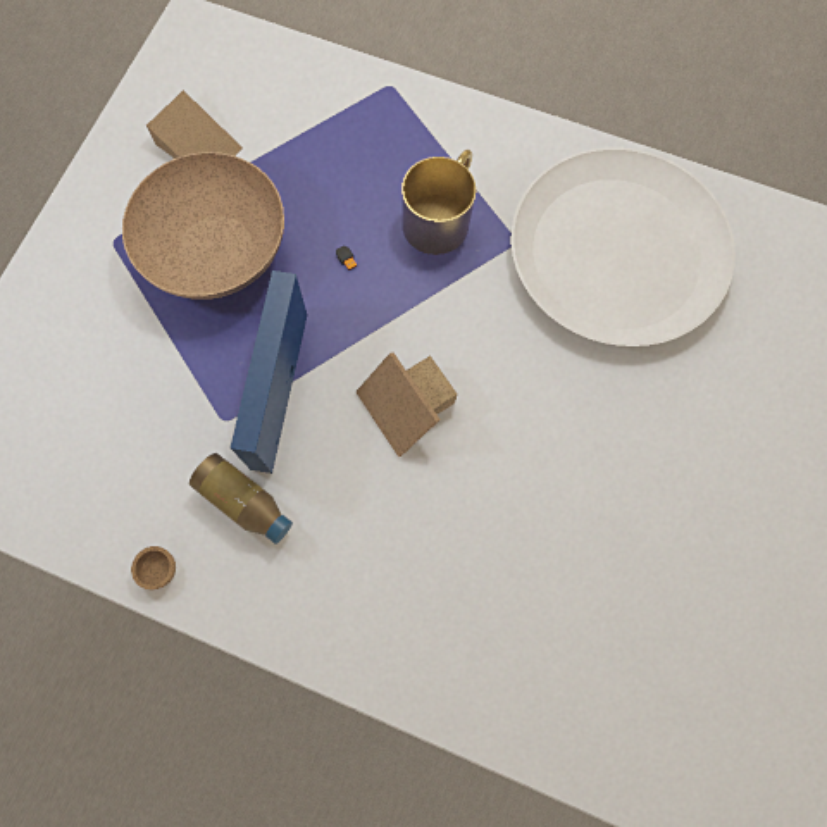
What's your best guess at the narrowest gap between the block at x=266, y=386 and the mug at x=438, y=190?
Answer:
16 centimetres
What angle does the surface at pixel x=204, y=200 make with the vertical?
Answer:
49°
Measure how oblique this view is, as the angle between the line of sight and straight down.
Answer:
16°
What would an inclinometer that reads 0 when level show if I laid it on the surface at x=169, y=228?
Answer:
40°
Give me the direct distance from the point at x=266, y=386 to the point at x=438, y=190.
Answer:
36 centimetres
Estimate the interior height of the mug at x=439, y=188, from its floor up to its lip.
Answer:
8 centimetres
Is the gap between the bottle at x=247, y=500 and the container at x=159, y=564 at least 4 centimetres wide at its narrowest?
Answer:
yes
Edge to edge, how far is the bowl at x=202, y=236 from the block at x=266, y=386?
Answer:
3 centimetres
